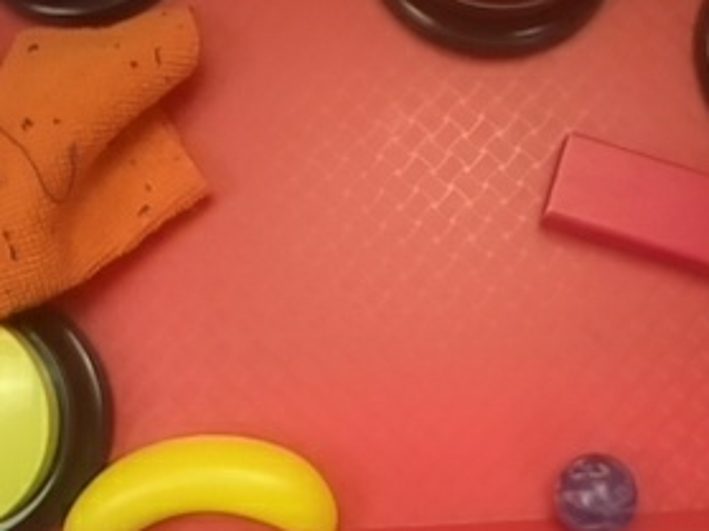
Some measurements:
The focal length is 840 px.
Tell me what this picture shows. It shows a red surface seen from close up, with a cloth, a ball, a block and other colourful items around its edges.
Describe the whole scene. Several objects are spread around the edges of a red surface with a faint crisscross pattern. There is an orange cloth, a yellow curved object like a toy banana, a purple see-through ball, a reddish-pink block and some round black-rimmed objects, one with a yellow-green top. The middle of the surface is empty.
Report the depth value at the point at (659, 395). Approx. 0.274 meters.
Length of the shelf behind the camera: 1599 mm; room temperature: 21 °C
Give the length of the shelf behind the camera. 1599 mm
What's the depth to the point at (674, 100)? Approx. 0.289 meters.
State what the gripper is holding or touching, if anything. No gripper is visible in the photo, and nothing can be seen being held.
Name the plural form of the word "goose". The plural of "goose" is "geese".
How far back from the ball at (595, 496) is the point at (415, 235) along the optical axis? Approx. 0.040 meters.
